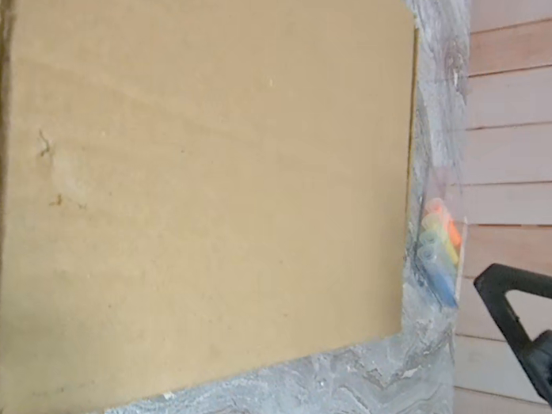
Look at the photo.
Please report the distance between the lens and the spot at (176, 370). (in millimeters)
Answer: 145 millimeters.
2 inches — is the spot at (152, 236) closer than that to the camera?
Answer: No.
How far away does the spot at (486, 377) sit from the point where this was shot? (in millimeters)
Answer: 811 millimeters.
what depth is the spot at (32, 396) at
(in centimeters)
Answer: 9.9 centimeters.
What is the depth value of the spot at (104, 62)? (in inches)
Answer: 4.5 inches.
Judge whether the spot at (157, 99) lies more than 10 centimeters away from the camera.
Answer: Yes.
